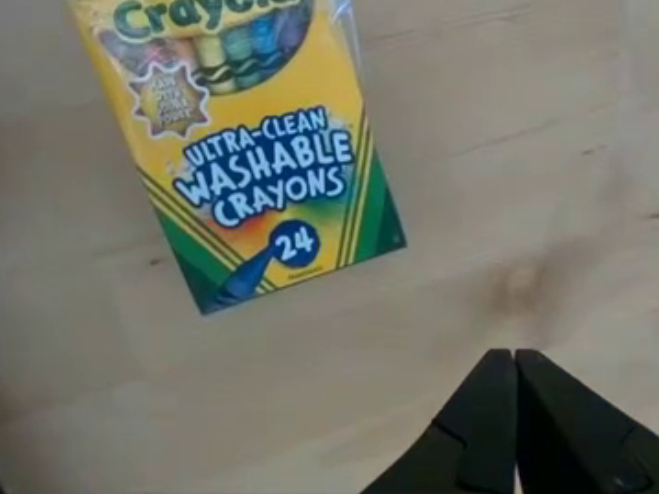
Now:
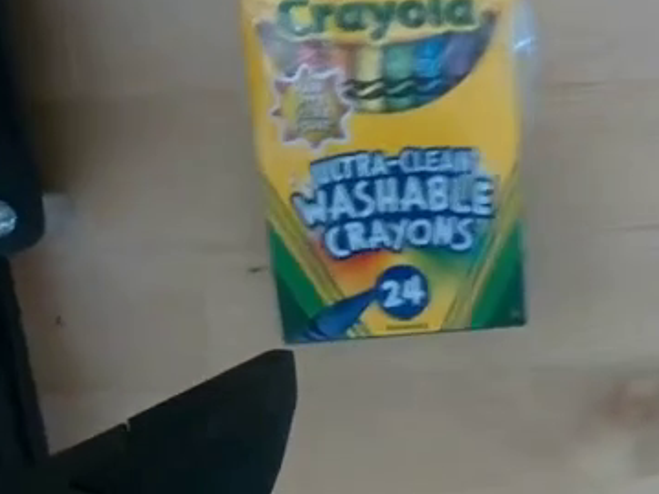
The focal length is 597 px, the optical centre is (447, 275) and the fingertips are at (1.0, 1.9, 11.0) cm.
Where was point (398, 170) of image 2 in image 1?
[263, 139]
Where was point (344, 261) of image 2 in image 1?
[236, 229]
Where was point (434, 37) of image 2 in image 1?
[263, 16]
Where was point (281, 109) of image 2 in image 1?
[142, 107]
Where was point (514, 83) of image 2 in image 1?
[344, 43]
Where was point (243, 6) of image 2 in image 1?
[78, 20]
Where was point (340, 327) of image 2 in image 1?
[249, 287]
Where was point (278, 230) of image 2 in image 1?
[168, 215]
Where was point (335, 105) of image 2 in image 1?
[191, 94]
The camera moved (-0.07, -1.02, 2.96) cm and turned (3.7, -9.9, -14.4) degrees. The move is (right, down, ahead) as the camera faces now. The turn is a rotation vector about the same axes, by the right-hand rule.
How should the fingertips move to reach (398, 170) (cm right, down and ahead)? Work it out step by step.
Match in image 1: (263, 139)
Lens distortion: small, but there's too little parallax to triangulate reliably
Depth ≈ 15.7 cm
Right of the camera = (x − centre x) × depth / focal length = (398 − 447) × 15.7 / 597 = -1.3 cm
Down from the camera = (y − centre y) × depth / focal length = (170 − 275) × 15.7 / 597 = -2.8 cm
From the fingertips = (right, down, depth) − fingertips = (-1.3, -2.8, 15.7) − (1.0, 1.9, 11.0) = (-2.3, -4.7, 4.7) cm
Would the fingertips close on that exact spot? no
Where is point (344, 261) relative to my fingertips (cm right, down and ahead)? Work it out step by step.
Match in image 1: (236, 229)
Lens distortion: small
Without the rotation = (236, 229) rotated by (-3.7, 9.9, 14.4) degrees = (358, 232)
Disparity in y = 232 − 261 = -29 px
Pixels from centre = 232 − 275 = -43 px
Depth = (focal length × move down − pixels from centre × move ahead) / disparity = (597 × (-1.02) − (-43) × 2.96) / (-29) = (-608.94 − (-127.28)) / (-29) = -481.66 / (-29) = 16.6 cm
Right of the camera = (x − centre x) × depth / focal length = (344 − 447) × 16.6 / 597 = -2.9 cm
Down from the camera = (y − centre y) × depth / focal length = (261 − 275) × 16.6 / 597 = -0.4 cm
From the fingertips = (right, down, depth) − fingertips = (-2.9, -0.4, 16.6) − (1.0, 1.9, 11.0) = (-3.9, -2.3, 5.6) cm
Would the fingertips close on that exact spot? no
